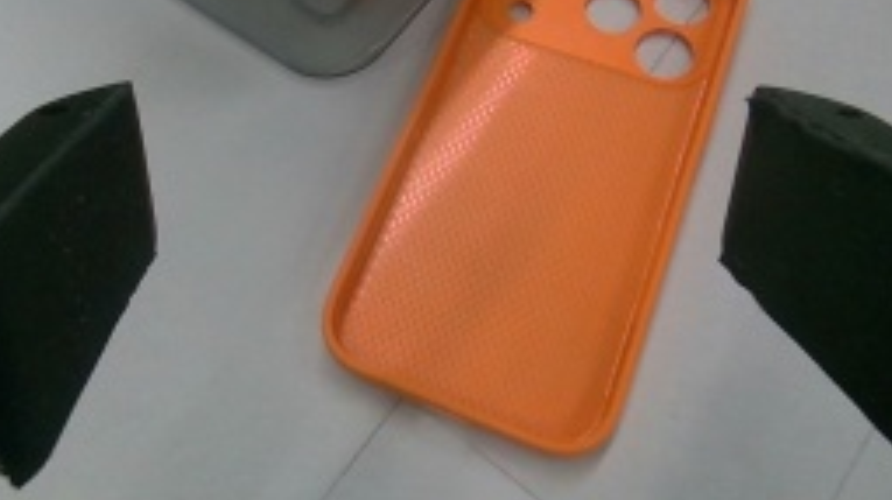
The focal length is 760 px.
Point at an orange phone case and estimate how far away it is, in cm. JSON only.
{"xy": [498, 277], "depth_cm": 19.7}
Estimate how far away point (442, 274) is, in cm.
19.8
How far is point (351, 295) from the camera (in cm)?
19.7
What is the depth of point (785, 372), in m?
0.184
